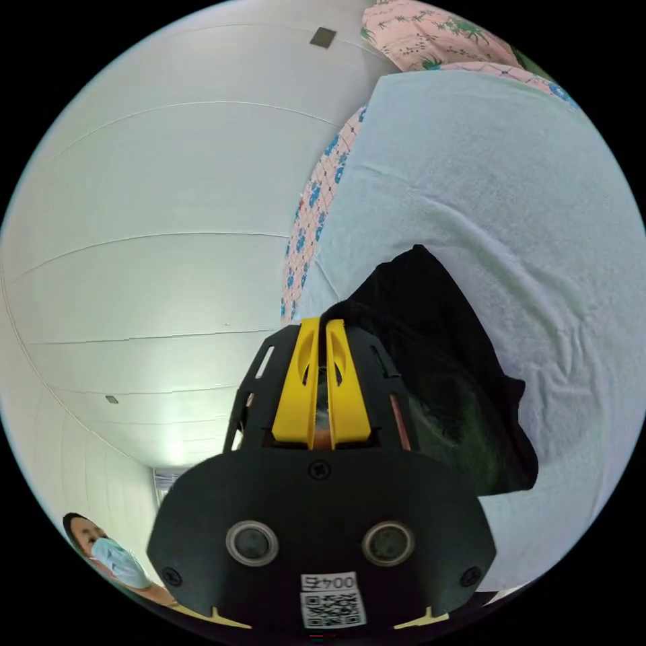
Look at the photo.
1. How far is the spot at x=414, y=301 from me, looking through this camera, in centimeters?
27.3 cm
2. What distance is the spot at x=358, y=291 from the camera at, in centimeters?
41.0 cm
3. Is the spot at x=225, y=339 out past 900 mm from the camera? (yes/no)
Yes
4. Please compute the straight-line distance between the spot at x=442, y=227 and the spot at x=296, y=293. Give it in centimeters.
71.3 cm
